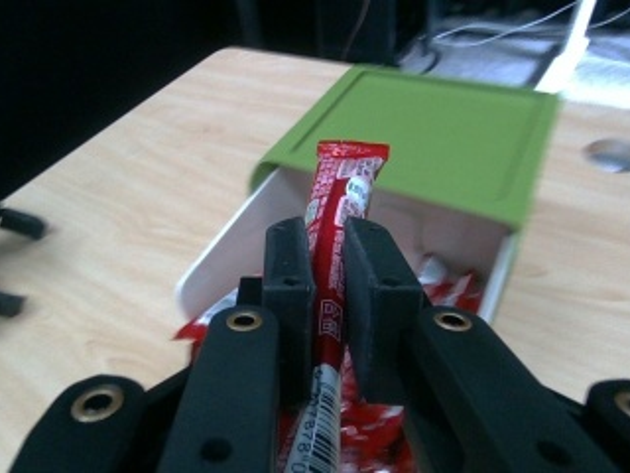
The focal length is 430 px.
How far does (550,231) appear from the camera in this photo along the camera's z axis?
35.7cm

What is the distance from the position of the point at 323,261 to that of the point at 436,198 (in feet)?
0.403

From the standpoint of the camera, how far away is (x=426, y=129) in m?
0.255

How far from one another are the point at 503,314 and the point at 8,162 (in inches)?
44.38

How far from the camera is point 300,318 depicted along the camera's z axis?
0.075m

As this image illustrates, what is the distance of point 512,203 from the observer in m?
0.204

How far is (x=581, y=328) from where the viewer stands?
0.298 meters

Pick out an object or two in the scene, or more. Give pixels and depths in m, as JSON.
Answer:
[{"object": "green lid", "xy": [443, 127], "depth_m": 0.255}, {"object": "open box", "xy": [223, 253], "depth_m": 0.232}]

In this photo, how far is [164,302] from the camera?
13.48 inches

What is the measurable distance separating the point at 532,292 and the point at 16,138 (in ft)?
3.721

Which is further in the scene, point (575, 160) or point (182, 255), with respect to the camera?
point (575, 160)

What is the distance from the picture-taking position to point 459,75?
65.53 inches

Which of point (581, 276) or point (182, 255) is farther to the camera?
point (182, 255)

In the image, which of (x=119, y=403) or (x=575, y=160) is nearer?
(x=119, y=403)

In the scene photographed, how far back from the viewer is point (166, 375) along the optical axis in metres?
0.297

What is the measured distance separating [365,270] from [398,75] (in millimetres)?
254

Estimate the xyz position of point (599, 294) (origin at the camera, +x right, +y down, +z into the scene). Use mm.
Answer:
(198, 41, 314)

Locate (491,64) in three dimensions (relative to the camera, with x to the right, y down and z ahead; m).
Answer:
(0.673, -0.662, 1.694)
